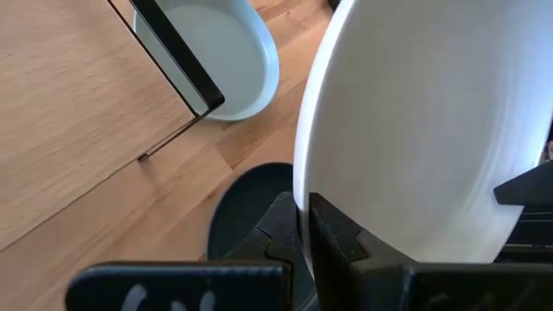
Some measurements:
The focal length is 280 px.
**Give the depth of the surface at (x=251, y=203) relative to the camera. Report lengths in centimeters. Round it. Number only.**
34

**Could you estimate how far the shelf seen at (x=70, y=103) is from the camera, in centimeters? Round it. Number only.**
13

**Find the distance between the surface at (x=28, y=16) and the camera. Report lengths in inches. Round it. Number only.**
5

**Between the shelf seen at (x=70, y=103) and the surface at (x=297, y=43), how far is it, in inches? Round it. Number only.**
15

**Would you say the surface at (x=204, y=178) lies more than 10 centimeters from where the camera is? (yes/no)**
yes

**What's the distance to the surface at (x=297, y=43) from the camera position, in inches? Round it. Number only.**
18

